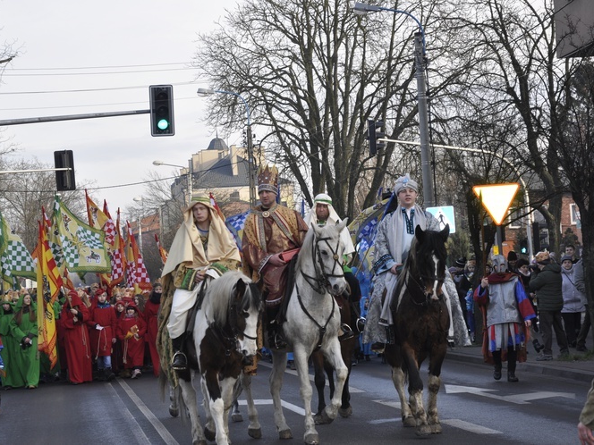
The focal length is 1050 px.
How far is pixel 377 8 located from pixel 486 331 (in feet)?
31.3

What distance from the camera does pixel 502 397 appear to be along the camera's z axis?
1375 cm

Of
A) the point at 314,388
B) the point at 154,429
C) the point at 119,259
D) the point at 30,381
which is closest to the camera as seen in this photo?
the point at 154,429

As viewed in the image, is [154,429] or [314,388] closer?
[154,429]

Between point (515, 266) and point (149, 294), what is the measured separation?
819 cm

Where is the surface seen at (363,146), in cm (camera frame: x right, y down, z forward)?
(277, -314, 4366)

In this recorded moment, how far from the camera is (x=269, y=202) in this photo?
1168 centimetres

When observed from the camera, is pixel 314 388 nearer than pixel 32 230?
Yes

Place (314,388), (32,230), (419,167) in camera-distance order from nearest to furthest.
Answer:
(314,388) → (419,167) → (32,230)

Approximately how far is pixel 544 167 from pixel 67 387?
11.1 meters

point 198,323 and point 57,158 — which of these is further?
point 57,158

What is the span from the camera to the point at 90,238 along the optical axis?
83.3 feet

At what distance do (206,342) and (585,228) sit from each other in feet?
33.1

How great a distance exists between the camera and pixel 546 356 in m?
18.4

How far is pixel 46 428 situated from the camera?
13351 millimetres

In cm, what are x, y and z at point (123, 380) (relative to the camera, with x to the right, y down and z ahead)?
(-358, 325, 2156)

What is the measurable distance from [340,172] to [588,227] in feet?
83.6

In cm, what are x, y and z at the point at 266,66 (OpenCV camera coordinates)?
(-126, -640, 4299)

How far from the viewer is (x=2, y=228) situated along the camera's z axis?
24.8 metres

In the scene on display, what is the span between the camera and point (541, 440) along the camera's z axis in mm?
9758

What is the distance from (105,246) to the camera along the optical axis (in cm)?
2561

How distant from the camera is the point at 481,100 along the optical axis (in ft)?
83.3

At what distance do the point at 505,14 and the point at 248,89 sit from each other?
646 inches
